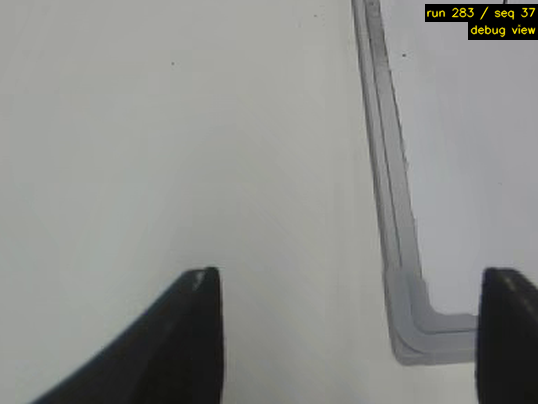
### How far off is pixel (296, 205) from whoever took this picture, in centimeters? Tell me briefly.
The camera is 40.1 centimetres from pixel (296, 205).

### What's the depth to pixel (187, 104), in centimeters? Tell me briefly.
Its depth is about 45.6 centimetres.

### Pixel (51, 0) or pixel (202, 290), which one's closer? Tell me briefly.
Pixel (202, 290), I think.

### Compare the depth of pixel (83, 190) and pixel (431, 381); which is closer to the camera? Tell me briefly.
Pixel (431, 381) is closest.

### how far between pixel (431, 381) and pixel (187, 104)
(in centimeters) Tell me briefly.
23.6 centimetres

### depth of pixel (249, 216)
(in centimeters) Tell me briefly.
Roughly 40.1 centimetres from the viewpoint.

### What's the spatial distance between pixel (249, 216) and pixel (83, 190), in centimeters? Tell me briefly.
My estimate is 10.6 centimetres.

